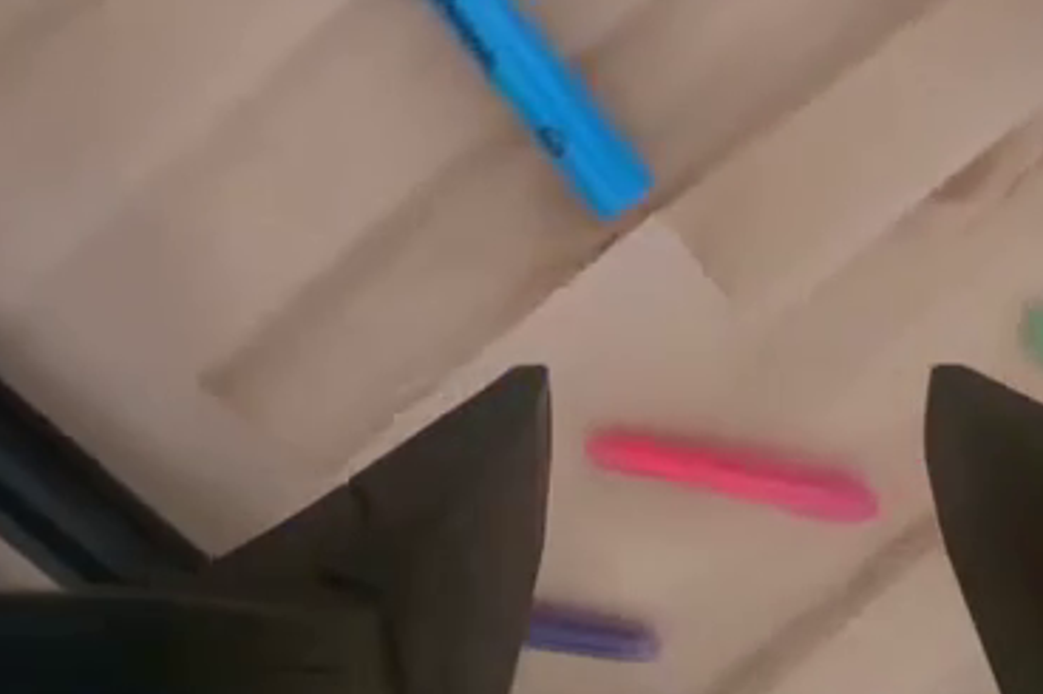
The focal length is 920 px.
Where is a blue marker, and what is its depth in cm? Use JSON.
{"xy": [531, 75], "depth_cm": 22.3}
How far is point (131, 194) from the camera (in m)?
0.235
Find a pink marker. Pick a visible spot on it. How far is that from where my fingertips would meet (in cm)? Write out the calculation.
Where the fingertips would meet: pixel (749, 405), depth ≈ 10.9 cm
Pink marker: pixel (820, 494), depth ≈ 27.4 cm
Ahead = object depth - fingertip depth = 27.4 - 10.9 = 16.5 cm
Right of the fingertips ≈ 3.7 cm
Down from the fingertips ≈ 5.5 cm
Straight-line distance = sqrt(ahead^2 + right^2 + down^2) = sqrt(16.5^2 + 3.7^2 + 5.5^2) = 17.8 cm
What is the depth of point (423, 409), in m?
0.259
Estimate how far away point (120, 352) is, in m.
0.245
